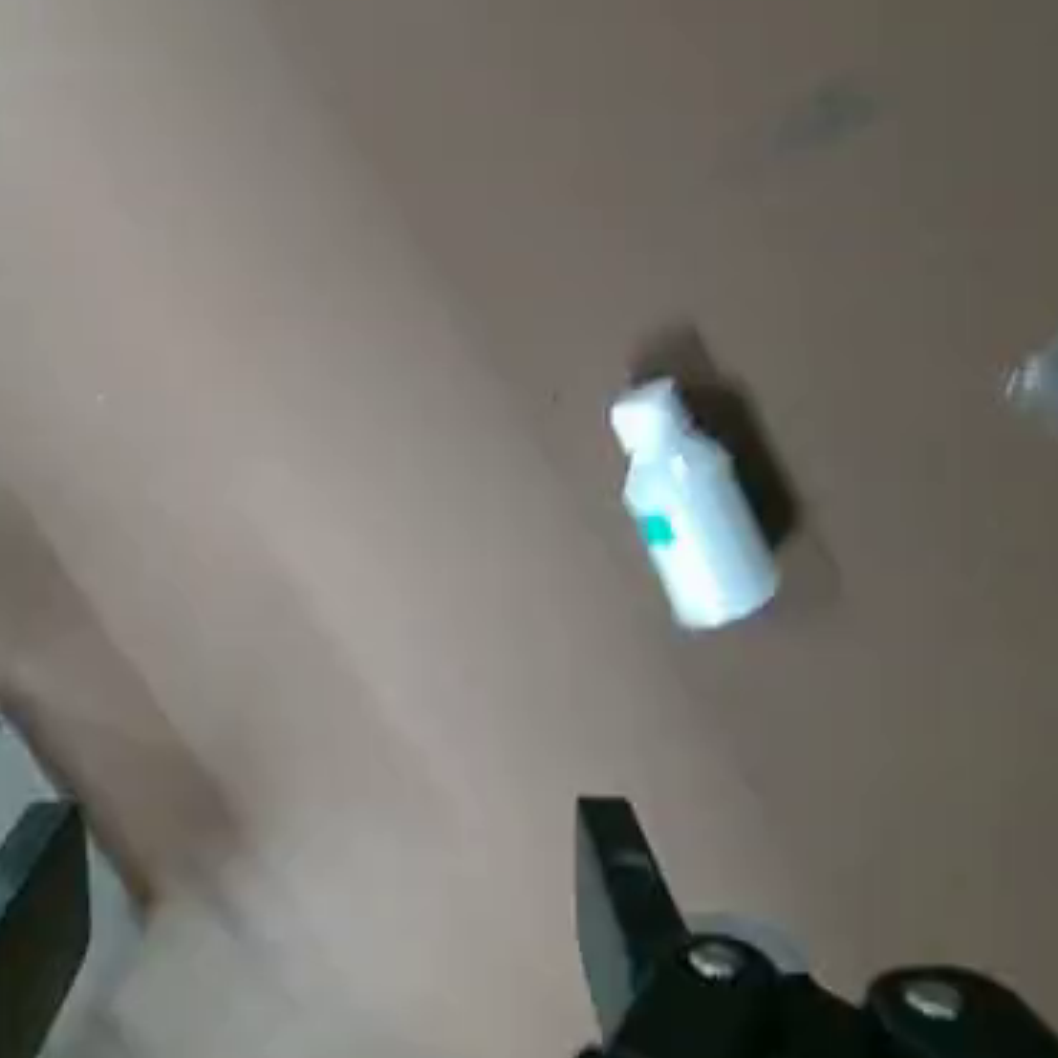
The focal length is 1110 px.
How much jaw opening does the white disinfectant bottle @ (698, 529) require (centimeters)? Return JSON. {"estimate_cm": 4.3}
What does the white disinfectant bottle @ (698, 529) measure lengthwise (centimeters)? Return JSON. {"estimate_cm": 10.4}
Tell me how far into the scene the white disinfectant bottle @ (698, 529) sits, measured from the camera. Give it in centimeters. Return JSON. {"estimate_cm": 45.5}
